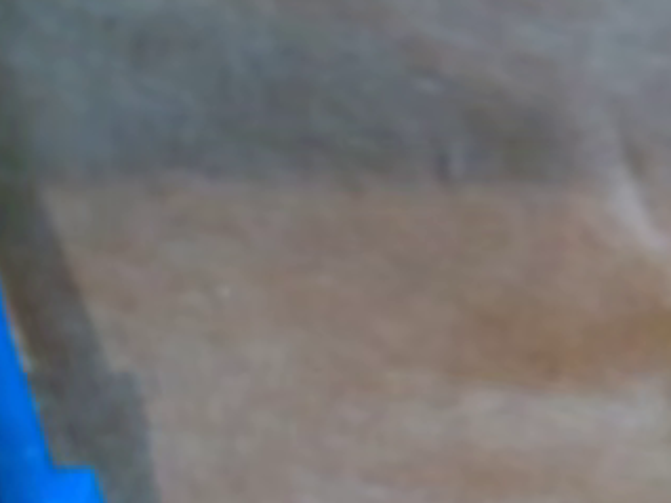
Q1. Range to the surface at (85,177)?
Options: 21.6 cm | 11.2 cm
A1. 11.2 cm

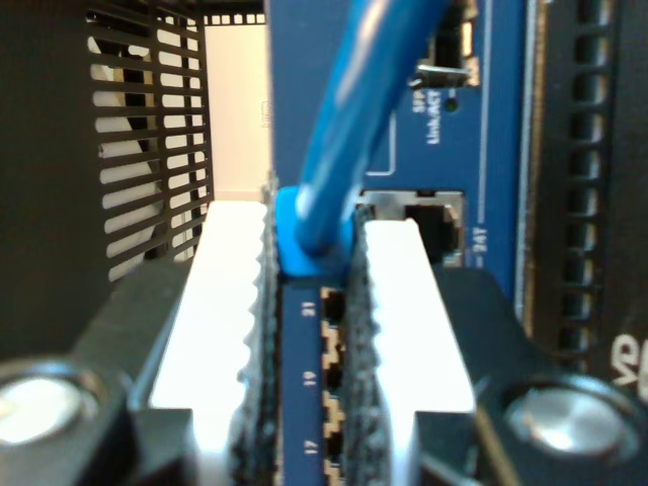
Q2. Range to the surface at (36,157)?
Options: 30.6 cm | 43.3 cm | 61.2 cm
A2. 30.6 cm

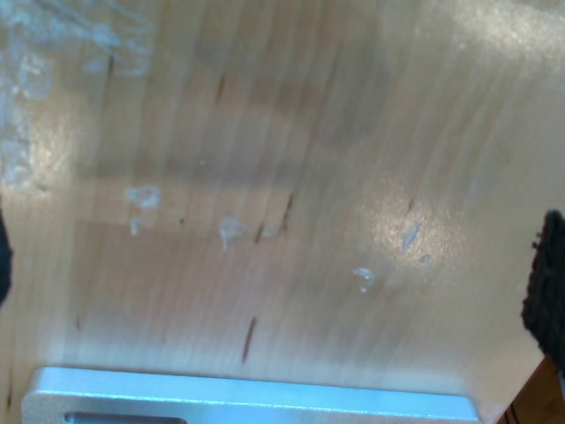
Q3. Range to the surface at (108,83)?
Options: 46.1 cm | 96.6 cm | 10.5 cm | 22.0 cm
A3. 10.5 cm

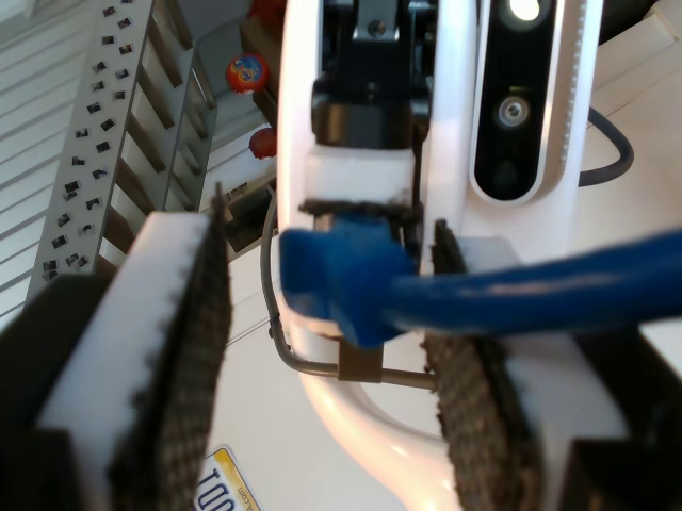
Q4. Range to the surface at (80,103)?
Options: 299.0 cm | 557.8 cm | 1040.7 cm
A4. 299.0 cm

